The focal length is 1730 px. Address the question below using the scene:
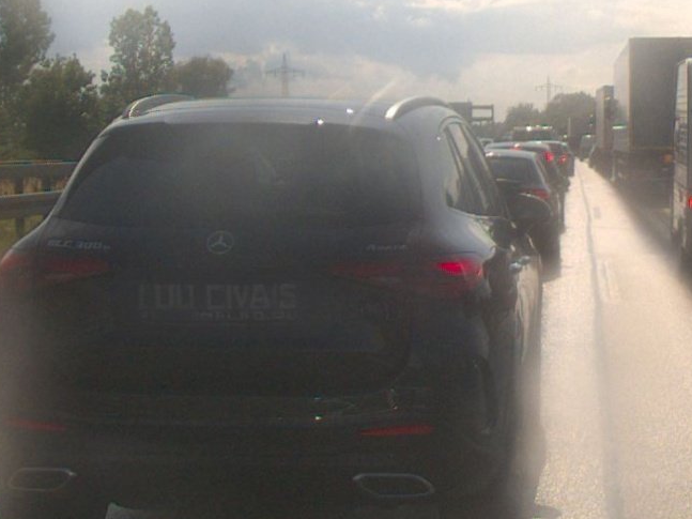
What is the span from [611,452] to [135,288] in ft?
11.8

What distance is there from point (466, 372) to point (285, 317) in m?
0.61

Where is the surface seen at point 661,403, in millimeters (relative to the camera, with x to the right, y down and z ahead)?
(1842, 808, 10056)

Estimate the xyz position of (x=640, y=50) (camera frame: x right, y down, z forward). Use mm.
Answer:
(7529, -5066, 43578)

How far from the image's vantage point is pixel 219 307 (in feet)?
18.2

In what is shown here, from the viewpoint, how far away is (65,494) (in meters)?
5.55

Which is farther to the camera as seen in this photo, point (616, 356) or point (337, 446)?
point (616, 356)

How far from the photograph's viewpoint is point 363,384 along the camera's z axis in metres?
5.42

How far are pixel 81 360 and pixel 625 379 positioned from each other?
6.43m

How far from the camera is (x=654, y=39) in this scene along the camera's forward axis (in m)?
43.3

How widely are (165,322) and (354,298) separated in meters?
0.60

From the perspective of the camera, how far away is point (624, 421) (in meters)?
9.16

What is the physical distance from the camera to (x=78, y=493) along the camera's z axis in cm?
564

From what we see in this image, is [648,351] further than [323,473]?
Yes

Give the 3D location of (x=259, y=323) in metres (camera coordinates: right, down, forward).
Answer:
(-0.27, 0.19, 5.54)

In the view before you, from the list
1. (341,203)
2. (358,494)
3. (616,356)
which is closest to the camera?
(358,494)

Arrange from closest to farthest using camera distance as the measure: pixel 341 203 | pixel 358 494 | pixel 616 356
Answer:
pixel 358 494, pixel 341 203, pixel 616 356

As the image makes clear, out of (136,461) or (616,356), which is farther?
(616,356)

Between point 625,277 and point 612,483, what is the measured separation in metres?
11.9

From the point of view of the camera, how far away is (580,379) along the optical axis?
36.4 feet

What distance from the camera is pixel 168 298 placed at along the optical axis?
5.68 metres

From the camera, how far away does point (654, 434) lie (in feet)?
29.5

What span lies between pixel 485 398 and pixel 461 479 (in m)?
0.27
